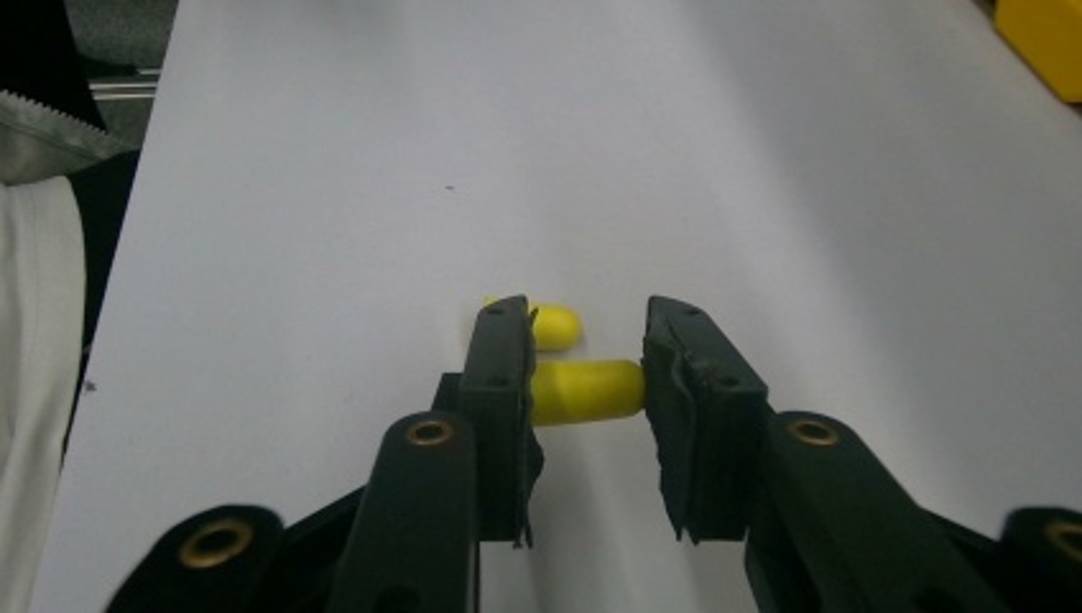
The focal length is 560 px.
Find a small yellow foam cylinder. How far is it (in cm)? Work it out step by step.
Location: (583, 389)
Endpoints: (588, 361), (588, 420)
Size in pixels = 420 - 361 = 59 px
Real size ≈ 1.0 cm
Depth = focal length × real size / size in pixels = 560 × 1.0 / 59 = 9.5 cm
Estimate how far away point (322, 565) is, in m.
0.06
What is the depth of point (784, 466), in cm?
6.4
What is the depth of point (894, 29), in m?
0.23
